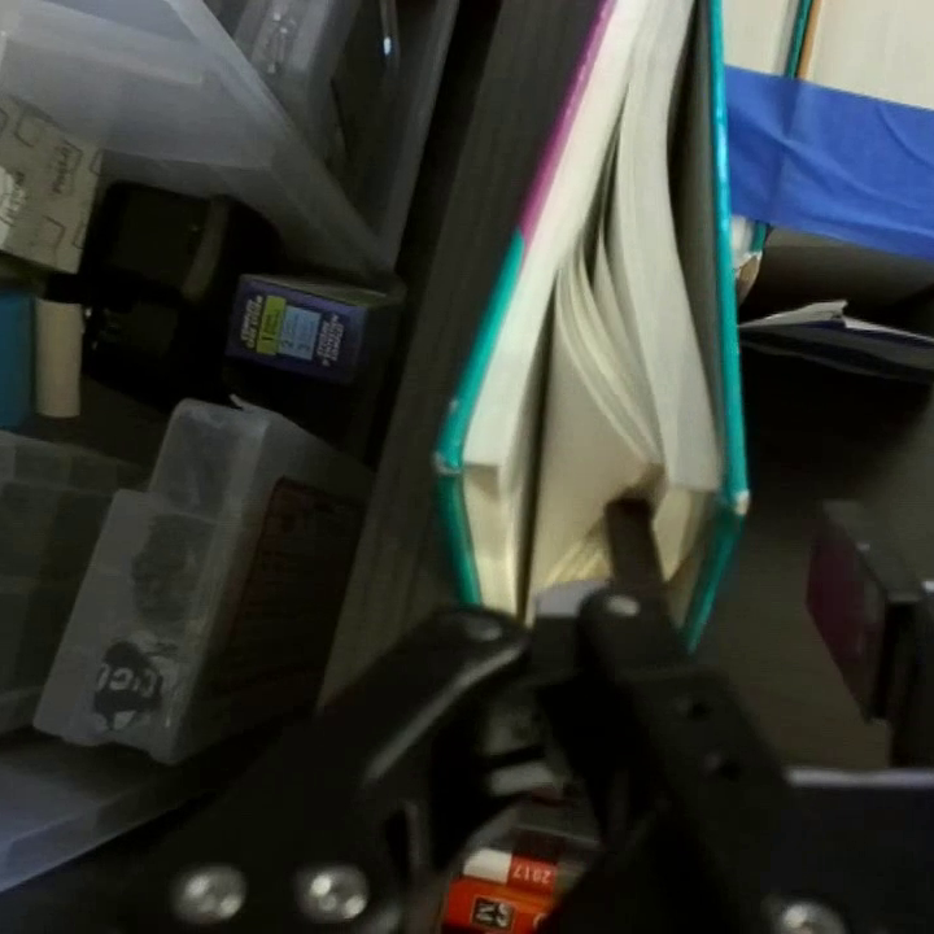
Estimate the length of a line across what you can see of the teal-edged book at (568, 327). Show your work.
Real span ≈ 4.4 cm
Endpoints: (479, 333), (734, 317)
Span in the image = √((734 - 479)² + (333 - 317)²) = 256 px
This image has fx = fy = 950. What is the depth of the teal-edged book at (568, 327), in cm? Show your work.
Distance from the camera = focal length · real span / span in the image = 950 · 4.4 / 256 = 16.3 cm
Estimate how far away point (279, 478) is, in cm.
36.3
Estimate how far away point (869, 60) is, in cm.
30.8
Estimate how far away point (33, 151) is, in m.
0.357
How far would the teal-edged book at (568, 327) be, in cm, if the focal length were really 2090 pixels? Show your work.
Distance from the camera = focal length · real span / span in the image = 2090 · 4.4 / 256 = 35.9 cm
